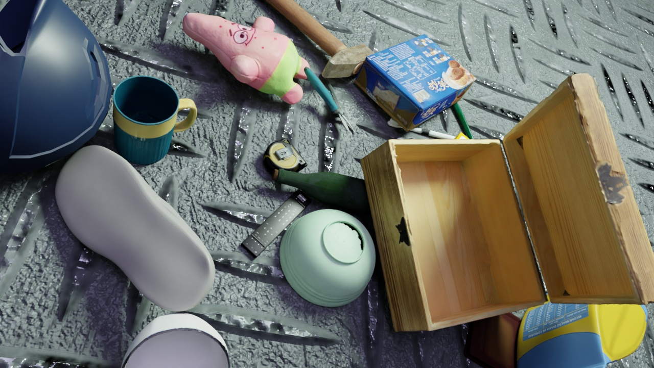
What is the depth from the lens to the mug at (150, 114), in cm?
67.0
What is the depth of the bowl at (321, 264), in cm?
69.4
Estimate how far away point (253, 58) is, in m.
0.764
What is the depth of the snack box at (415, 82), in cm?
95.7
